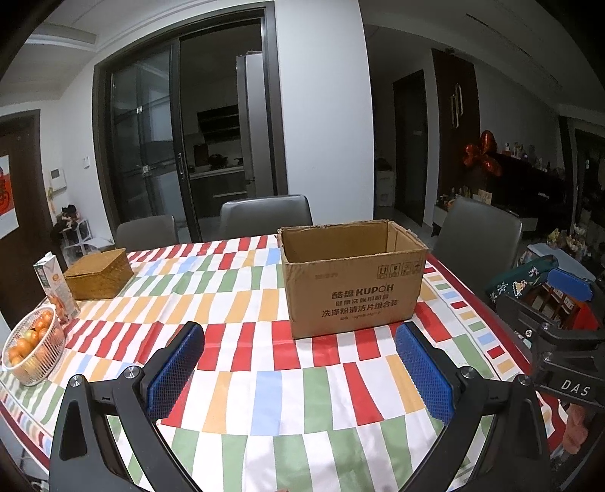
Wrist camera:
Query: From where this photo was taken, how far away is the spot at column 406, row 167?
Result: 300.1 cm
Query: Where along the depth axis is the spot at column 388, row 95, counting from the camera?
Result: 283.4 cm
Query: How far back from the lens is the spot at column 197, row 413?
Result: 25.4 cm
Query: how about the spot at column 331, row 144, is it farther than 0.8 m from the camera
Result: yes
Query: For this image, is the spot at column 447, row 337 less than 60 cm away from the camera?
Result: yes
